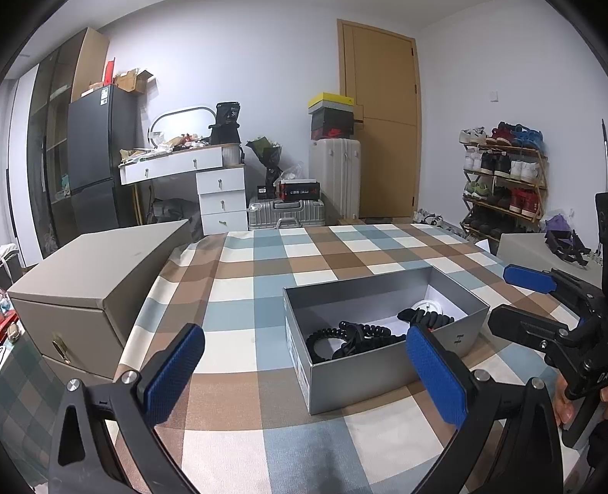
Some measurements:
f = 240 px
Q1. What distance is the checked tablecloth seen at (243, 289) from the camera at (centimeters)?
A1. 33.3 cm.

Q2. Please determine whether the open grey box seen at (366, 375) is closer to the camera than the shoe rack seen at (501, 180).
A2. Yes.

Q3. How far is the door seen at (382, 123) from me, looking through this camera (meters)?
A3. 2.001 m.

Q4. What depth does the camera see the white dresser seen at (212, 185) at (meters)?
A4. 1.508 m.

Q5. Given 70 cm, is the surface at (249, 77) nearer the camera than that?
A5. No.

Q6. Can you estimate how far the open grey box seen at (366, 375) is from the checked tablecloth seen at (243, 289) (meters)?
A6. 0.231 m.

